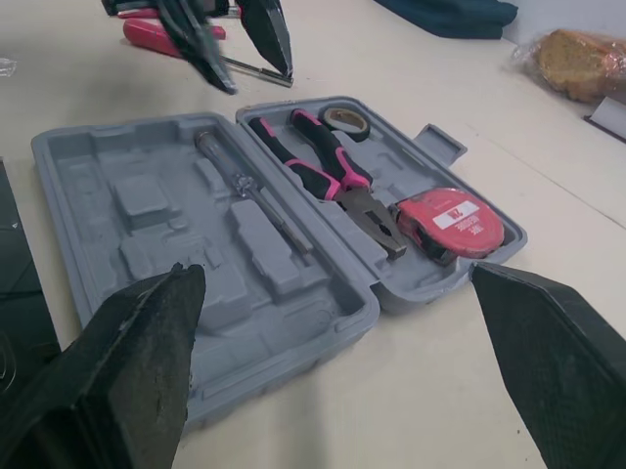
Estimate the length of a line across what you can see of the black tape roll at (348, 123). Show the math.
Real size ≈ 4.3 cm
Endpoints: (323, 111), (369, 133)
Size in the image = sqrt((369 - 323)^2 + (133 - 111)^2) = 51 px
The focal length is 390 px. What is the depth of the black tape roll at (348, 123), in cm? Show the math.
Distance = focal length * real size / size in the image = 390 * 4.3 / 51 = 32.9 cm
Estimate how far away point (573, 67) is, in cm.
51.6
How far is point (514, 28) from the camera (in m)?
0.705
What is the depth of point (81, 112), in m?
0.279
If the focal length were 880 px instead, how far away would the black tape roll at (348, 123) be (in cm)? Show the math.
Distance = focal length * real size / size in the image = 880 * 4.3 / 51 = 74.2 cm
